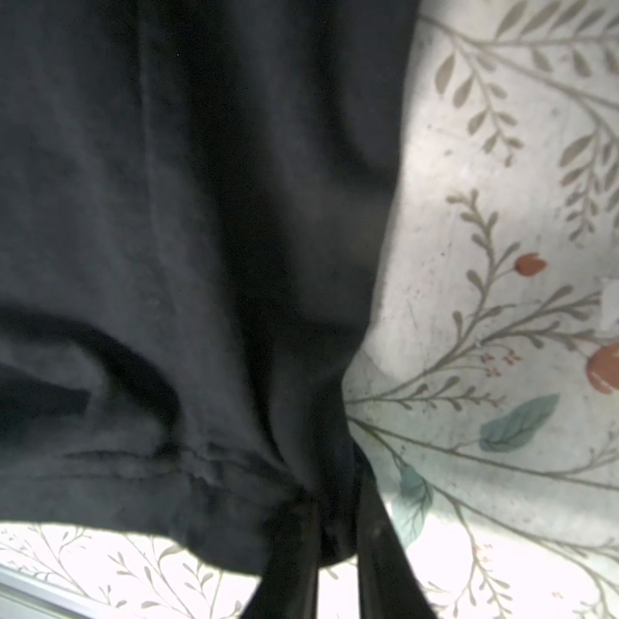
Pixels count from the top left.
Prompt: How far does the black cloth @ (128,168) sit to either side of the jaws?
A. left 38 millimeters
B. right 38 millimeters
Response: A.

Prompt: In its own camera frame, must the tool tip rise or drop to point straight at the black cloth @ (128,168)?
A. up
B. down
Response: A.

Prompt: If we only count the gripper's forward direction, how far is the black cloth @ (128,168) from the fingertips? I need it in millimetres.
Response: 7 millimeters

